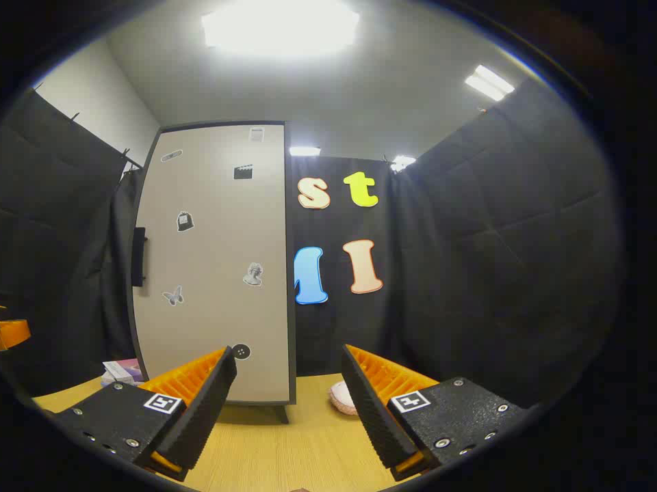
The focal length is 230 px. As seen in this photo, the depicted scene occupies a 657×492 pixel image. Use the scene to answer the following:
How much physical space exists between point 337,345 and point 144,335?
0.935m

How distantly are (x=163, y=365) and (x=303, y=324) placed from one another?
2.562 ft

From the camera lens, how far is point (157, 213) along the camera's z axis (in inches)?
15.01

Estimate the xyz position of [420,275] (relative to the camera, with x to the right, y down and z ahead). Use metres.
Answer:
(0.415, 0.144, 0.904)

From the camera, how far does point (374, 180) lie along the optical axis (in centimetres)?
135.7

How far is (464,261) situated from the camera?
2.372ft

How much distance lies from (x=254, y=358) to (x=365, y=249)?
0.915m

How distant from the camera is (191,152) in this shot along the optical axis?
0.429 meters

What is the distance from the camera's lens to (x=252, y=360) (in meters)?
0.377

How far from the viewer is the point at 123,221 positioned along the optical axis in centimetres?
80.3

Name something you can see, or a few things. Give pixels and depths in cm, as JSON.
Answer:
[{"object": "dark vertical handle", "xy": [139, 256], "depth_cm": 33.7}]

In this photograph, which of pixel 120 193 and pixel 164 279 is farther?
pixel 120 193

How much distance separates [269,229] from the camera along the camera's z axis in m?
0.443

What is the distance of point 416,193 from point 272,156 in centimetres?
80.2

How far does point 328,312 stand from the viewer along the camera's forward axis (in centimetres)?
108.7

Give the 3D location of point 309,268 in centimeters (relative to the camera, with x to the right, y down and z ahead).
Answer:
(-9.4, 12.9, 110.2)

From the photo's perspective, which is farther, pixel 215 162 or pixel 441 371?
pixel 441 371

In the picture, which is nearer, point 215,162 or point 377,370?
point 377,370
